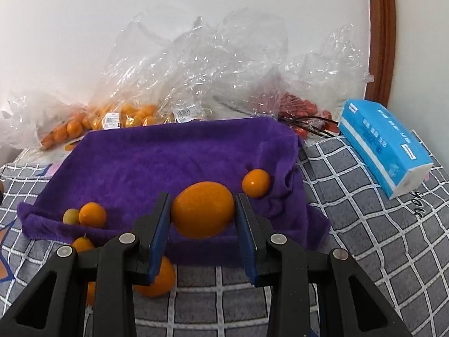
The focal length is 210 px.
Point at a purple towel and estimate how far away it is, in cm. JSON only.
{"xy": [121, 171], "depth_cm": 30.5}
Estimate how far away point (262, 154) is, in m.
0.26
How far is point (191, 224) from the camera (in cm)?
10.2
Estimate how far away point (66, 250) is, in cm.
6.3
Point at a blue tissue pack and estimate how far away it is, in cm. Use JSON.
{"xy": [377, 130], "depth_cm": 20.5}
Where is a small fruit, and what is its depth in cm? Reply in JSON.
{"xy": [257, 181], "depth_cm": 22.4}
